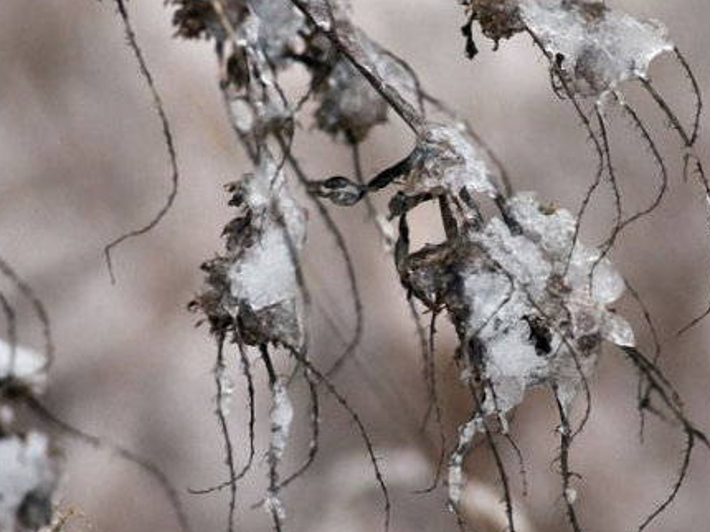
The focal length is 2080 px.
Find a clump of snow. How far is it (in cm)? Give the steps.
Pixel: (534, 306)
Edge pixels: (520, 402), (534, 195)
Size in pixels = √((534 - 520)² + (402 - 195)²) = 207 px
Physical size ≈ 2.2 cm
Depth = focal length · physical size / size in pixels = 2080 · 2.2 / 207 = 22.1 cm
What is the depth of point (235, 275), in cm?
21.3
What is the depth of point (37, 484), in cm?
30.6
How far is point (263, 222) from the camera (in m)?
0.21
